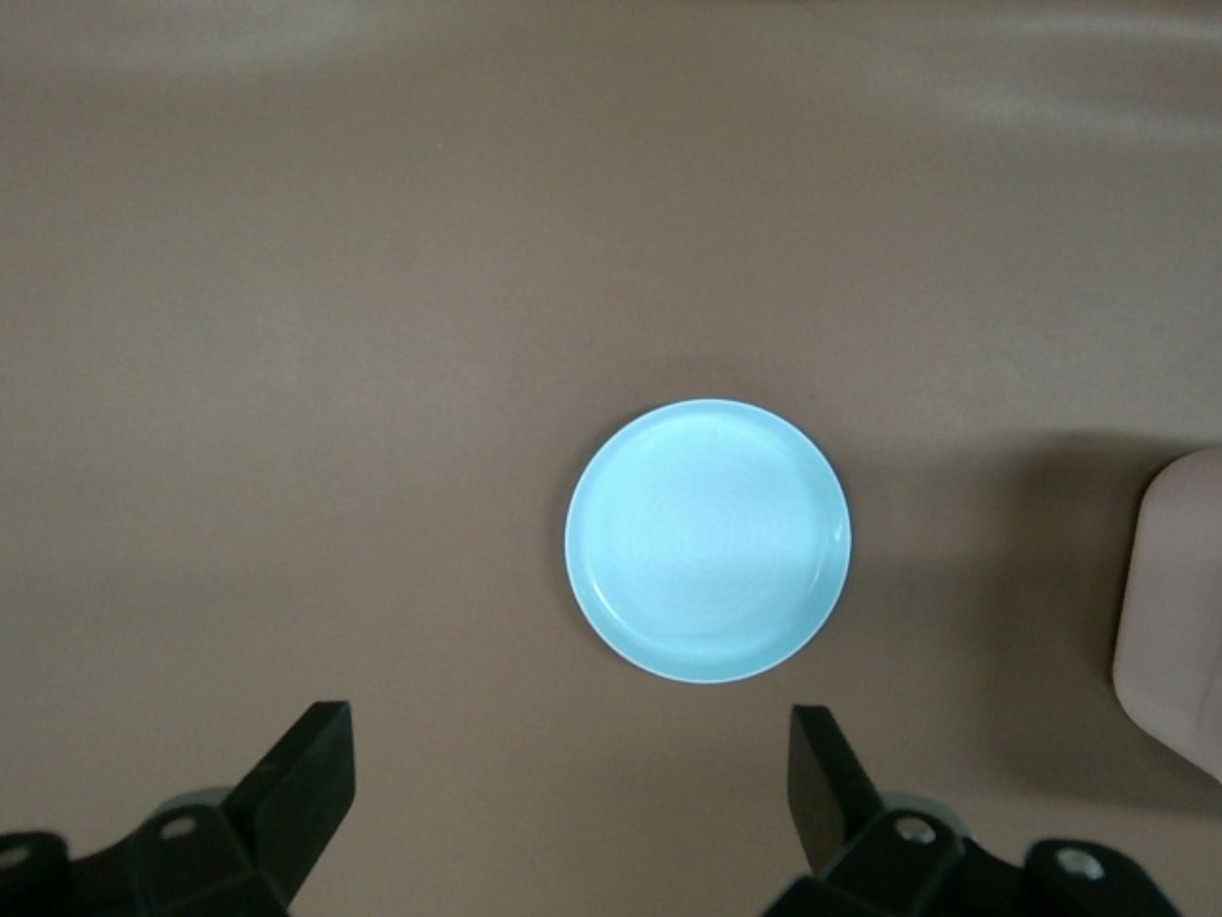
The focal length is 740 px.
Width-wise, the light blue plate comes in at 7 in.
